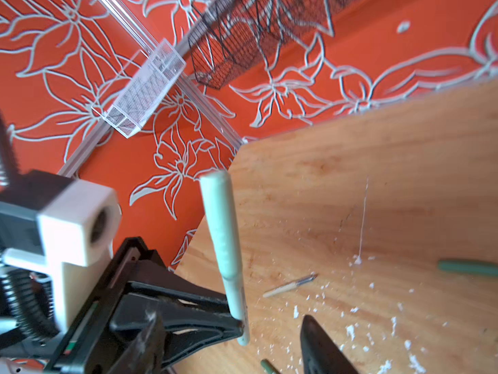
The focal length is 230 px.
State the lateral offset of the tan pen at <287, 285> with respect to the gripper tips.
(A) left by 113 mm (B) right by 113 mm

(B) right by 113 mm

Does the TCP fall short of the tan pen at <287, 285> after 100 mm along its heading?
(A) No (B) Yes

(B) Yes

